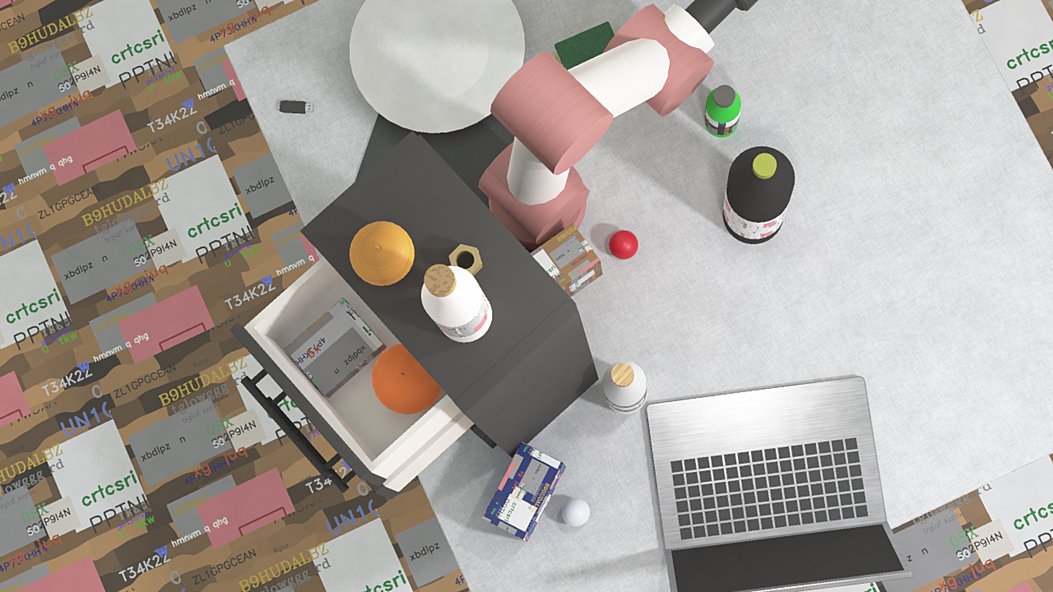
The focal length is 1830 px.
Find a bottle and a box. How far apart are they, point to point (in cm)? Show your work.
Bottle: at (758, 194), depth ~ 239.1 cm
Box: at (524, 492), depth ~ 253.2 cm
Gap in the image plane ~ 50.7 cm
Depth gap = 253.2 - 239.1 = 14.1 cm
Straight-line distance = sqrt(gap in the image plane**2 + depth gap**2) = sqrt(50.7**2 + 14.1**2) = 52.6 cm
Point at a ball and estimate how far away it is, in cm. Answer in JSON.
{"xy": [623, 244], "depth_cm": 261.6}
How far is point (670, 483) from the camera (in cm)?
258.6
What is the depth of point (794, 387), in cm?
259.5
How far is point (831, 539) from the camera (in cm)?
251.6
